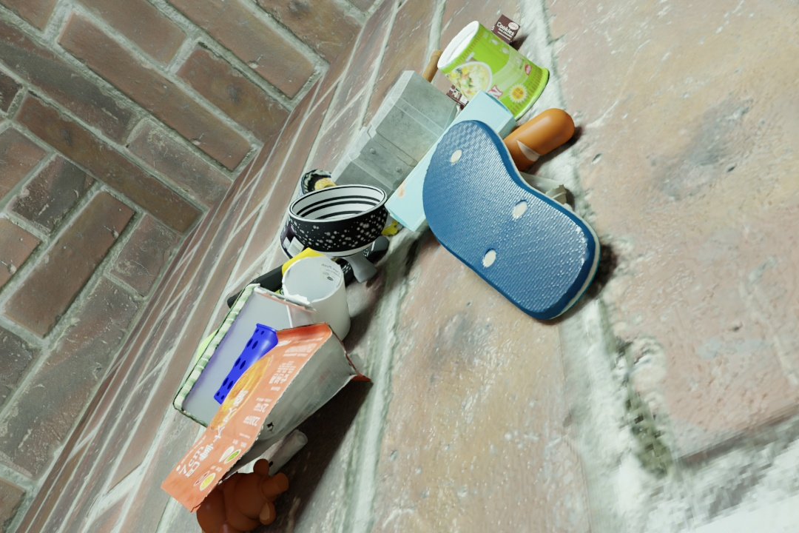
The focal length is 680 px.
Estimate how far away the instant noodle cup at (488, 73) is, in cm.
83.4
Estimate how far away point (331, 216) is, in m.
0.80
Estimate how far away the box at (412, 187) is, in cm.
95.9
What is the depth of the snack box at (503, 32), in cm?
98.3
